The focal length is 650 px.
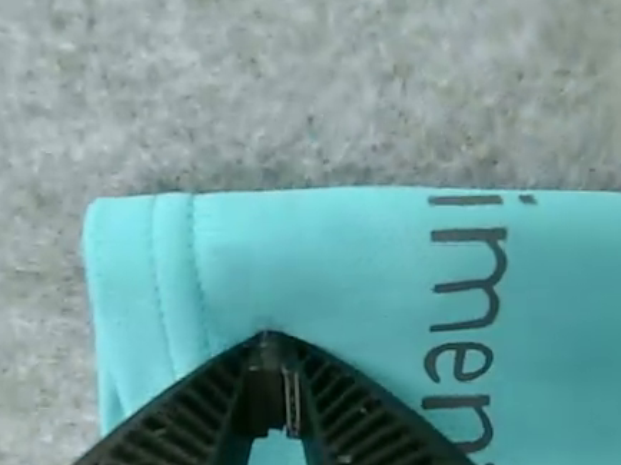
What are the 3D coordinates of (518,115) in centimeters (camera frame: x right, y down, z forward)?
(3.6, -2.0, 11.3)

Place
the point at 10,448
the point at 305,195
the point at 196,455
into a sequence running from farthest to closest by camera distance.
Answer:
the point at 10,448 → the point at 305,195 → the point at 196,455

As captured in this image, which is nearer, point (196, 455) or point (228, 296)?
point (196, 455)

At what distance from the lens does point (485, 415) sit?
11.9 cm

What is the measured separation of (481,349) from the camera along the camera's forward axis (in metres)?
0.116

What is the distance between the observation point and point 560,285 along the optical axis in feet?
0.370

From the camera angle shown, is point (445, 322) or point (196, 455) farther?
point (445, 322)

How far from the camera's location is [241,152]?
4.60 inches

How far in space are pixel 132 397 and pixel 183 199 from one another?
39 mm

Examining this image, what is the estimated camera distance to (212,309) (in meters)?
0.116

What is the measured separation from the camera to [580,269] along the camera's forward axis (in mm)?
112

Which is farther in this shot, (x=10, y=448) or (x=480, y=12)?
(x=10, y=448)

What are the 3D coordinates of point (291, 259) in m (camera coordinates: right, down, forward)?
(-0.003, 0.005, 0.113)

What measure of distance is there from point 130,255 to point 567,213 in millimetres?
75

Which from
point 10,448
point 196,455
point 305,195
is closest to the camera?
point 196,455

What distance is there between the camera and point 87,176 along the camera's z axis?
119mm

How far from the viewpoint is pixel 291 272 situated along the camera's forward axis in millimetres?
114

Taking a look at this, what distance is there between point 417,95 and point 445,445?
0.189 feet

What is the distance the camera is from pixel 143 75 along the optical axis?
4.53 inches

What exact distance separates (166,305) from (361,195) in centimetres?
4.0

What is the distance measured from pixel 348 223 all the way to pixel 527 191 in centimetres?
3.1

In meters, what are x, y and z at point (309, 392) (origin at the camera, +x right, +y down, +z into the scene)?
(0.000, 0.026, 0.105)
